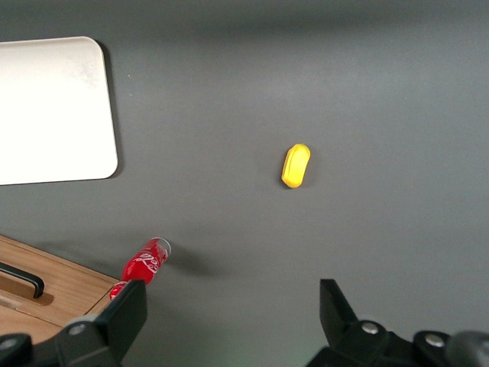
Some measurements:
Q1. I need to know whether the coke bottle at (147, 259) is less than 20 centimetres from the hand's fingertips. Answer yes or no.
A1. No.

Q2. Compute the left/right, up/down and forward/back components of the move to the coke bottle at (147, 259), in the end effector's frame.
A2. Left: 17.1 centimetres / down: 12.8 centimetres / forward: 35.5 centimetres.

